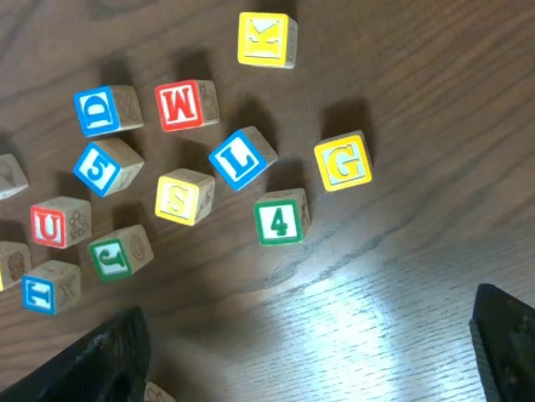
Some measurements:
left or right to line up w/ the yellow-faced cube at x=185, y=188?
Left, as far as I can tell.
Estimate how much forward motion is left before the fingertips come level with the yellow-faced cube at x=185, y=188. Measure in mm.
The yellow-faced cube at x=185, y=188: 169mm.
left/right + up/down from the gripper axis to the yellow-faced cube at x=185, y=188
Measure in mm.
Move the gripper 78mm left and 45mm down.
